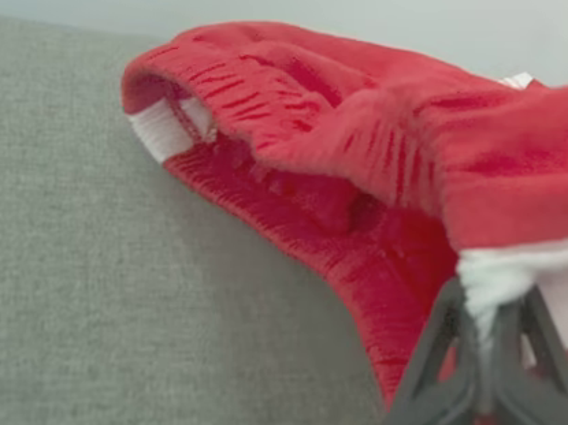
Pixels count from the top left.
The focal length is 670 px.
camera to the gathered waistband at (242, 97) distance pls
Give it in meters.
Roughly 0.20 meters
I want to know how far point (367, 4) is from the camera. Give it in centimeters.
Roughly 53 centimeters
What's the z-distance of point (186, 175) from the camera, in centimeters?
Roughly 24 centimeters
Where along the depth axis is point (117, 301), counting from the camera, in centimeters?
Roughly 20 centimeters
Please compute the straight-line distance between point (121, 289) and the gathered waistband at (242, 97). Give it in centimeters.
Roughly 6 centimeters
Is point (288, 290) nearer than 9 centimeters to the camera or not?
No
